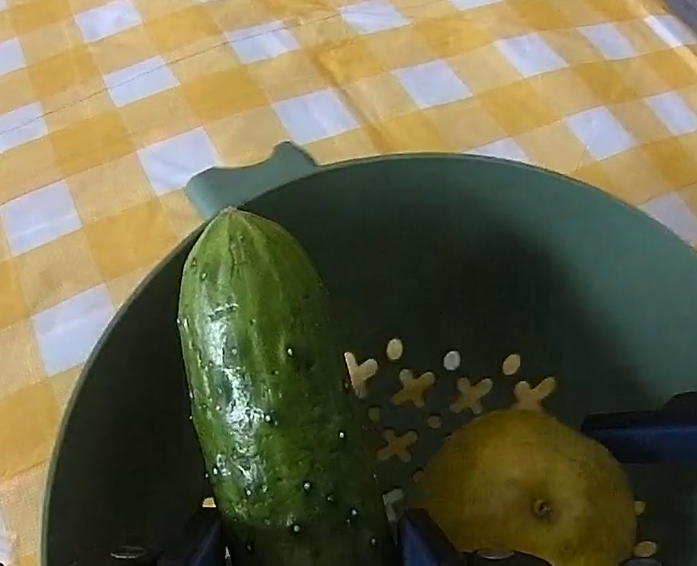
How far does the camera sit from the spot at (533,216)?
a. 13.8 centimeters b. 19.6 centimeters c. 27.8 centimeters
b.

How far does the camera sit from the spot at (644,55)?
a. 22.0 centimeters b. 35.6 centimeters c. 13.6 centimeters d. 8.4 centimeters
b.

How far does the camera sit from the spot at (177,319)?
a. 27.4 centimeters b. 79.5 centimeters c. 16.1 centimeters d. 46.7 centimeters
c.

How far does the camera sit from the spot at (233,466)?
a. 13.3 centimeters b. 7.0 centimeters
a.

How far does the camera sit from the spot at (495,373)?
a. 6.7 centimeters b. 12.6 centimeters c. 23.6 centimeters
c.

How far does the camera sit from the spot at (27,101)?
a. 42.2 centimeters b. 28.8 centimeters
b.

